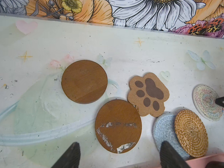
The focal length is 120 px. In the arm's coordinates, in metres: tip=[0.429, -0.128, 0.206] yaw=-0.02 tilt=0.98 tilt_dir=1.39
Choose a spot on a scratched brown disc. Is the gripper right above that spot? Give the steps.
Scratched brown disc: at (118, 125)
Spot straight below the gripper: (98, 151)
Error right in the image ≈ 0.039 m
Error up in the image ≈ 0.048 m
Image right, in the arm's axes = (cos(yaw), sin(yaw)) = (cos(-0.02), sin(-0.02)) = (1.000, -0.020)
Image up, in the arm's axes = (-sin(yaw), cos(yaw)) = (0.020, 1.000)
Move = error right * image right + error up * image up = 0.039 * (1.000, -0.020) + 0.048 * (0.020, 1.000) = (0.040, 0.047) m
Goal = tip + move = (0.429, -0.128) + (0.040, 0.047) = (0.469, -0.081) m
Length of the move = sqrt(0.040^2 + 0.047^2) = 0.062 m
Lined up (within 0.02 m)? 0.062 >= 0.02, so no
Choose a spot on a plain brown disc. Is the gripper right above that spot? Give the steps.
Plain brown disc: at (84, 82)
Spot straight below the gripper: (98, 151)
Error right in the image ≈ -0.046 m
Error up in the image ≈ 0.140 m
Image right, in the arm's axes = (cos(yaw), sin(yaw)) = (cos(-0.02), sin(-0.02)) = (1.000, -0.020)
Image up, in the arm's axes = (-sin(yaw), cos(yaw)) = (0.020, 1.000)
Move = error right * image right + error up * image up = -0.046 * (1.000, -0.020) + 0.140 * (0.020, 1.000) = (-0.043, 0.141) m
Goal = tip + move = (0.429, -0.128) + (-0.043, 0.141) = (0.386, 0.013) m
Length of the move = sqrt((-0.043)^2 + 0.141^2) = 0.147 m
Lined up (within 0.02 m)? 0.147 >= 0.02, so no
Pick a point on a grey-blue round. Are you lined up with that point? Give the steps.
Grey-blue round: at (164, 131)
Spot straight below the gripper: (98, 151)
Error right in the image ≈ 0.159 m
Error up in the image ≈ 0.039 m
Image right, in the arm's axes = (cos(yaw), sin(yaw)) = (cos(-0.02), sin(-0.02)) = (1.000, -0.020)
Image up, in the arm's axes = (-sin(yaw), cos(yaw)) = (0.020, 1.000)
Move = error right * image right + error up * image up = 0.159 * (1.000, -0.020) + 0.039 * (0.020, 1.000) = (0.160, 0.036) m
Goal = tip + move = (0.429, -0.128) + (0.160, 0.036) = (0.589, -0.092) m
Length of the move = sqrt(0.160^2 + 0.036^2) = 0.164 m
Lined up (within 0.02 m)? 0.164 >= 0.02, so no
